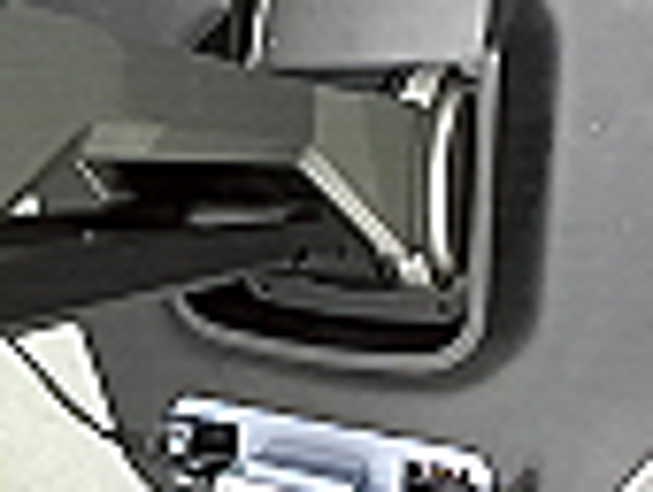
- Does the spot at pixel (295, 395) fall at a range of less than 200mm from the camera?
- No
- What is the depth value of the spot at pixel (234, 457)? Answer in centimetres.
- 45.6cm
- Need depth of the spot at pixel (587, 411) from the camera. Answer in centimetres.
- 36.2cm
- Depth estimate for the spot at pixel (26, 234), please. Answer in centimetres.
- 22.4cm
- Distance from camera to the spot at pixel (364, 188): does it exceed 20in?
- No
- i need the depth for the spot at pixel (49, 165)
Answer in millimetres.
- 168mm
